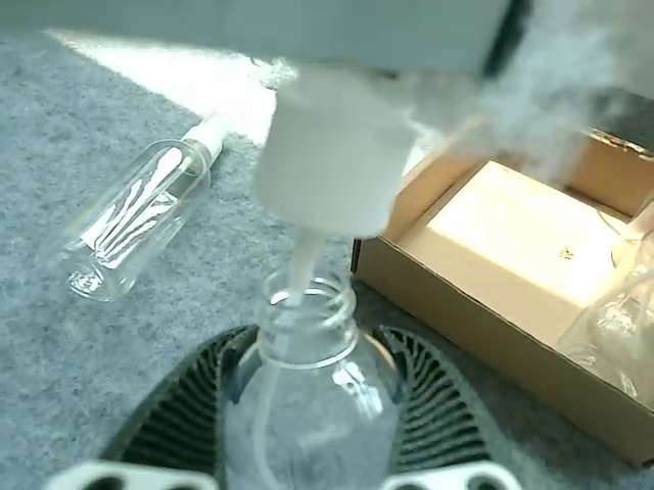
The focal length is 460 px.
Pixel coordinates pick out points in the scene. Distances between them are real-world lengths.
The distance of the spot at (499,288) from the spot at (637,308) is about 6.8 centimeters.
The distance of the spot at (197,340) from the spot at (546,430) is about 15.7 centimeters.
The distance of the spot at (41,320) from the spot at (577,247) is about 28.2 centimeters.
